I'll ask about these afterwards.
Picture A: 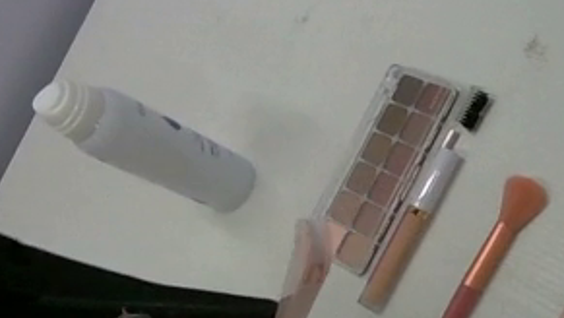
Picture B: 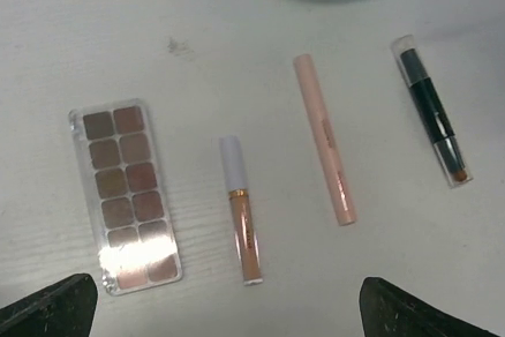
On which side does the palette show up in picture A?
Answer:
right
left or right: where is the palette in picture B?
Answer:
left
